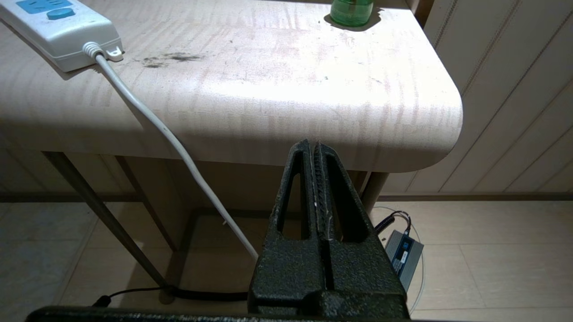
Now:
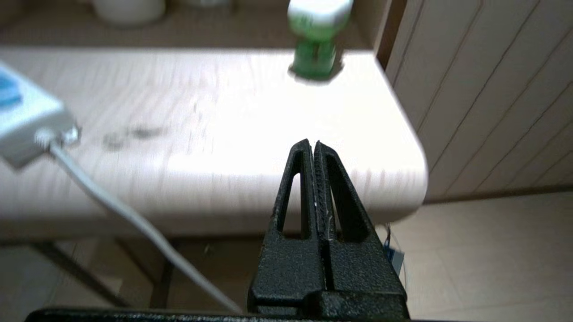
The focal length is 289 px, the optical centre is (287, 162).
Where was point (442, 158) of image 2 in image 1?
[473, 150]
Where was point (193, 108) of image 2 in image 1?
[229, 42]
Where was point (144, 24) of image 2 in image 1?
out of view
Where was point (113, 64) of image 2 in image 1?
[154, 6]
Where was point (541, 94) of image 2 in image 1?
out of view
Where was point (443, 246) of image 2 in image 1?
[466, 242]
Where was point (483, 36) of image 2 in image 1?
out of view
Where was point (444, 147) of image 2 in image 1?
[476, 138]
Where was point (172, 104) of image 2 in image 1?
[209, 38]
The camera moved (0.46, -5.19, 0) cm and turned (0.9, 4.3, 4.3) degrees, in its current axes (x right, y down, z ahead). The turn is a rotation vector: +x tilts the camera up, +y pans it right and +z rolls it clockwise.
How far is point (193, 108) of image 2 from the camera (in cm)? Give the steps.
In image 1: (229, 42)
Lens distortion: small
With the camera's turn undone = (229, 42) rotated by (-0.9, -4.3, -4.3) degrees = (198, 51)
Disparity in y = 51 − 108 = -57 px
Pixels from centre = 51 − 162 = -111 px
Depth = (focal length × move down − pixels from centre × move ahead) ÷ disparity = (289 × (-5.19) − (-111) × 0) ÷ (-57) = (-1499.91 − 0) ÷ (-57) = -1499.91 ÷ (-57) = 26.3 cm
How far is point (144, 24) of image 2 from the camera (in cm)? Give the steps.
In image 1: out of view, so can't triangulate
Depth by eye ≈ 38.7 cm
